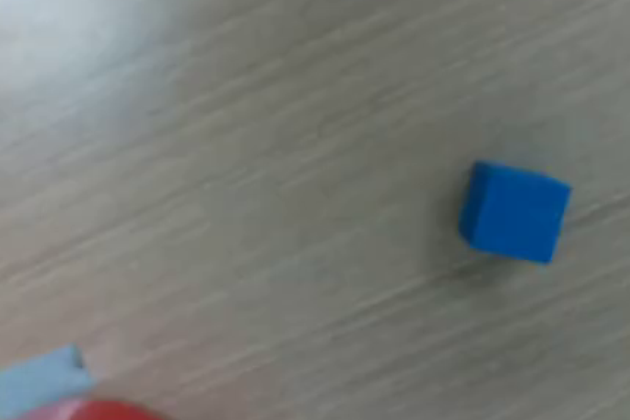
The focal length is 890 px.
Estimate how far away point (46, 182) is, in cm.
28.9
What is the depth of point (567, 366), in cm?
30.4
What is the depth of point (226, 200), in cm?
29.2
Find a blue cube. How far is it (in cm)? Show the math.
Location: (516, 207)
Edges: (466, 201), (561, 225)
Apparent size = √((561 - 466)² + (225 - 201)²) = 98 px
True size ≈ 3.1 cm
Distance = focal length · true size / apparent size = 890 · 3.1 / 98 = 28.2 cm
